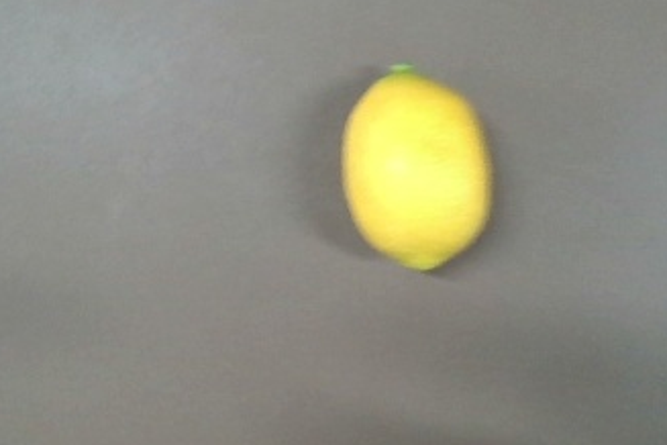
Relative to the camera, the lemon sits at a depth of 332 mm.
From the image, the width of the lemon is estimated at 63 mm.
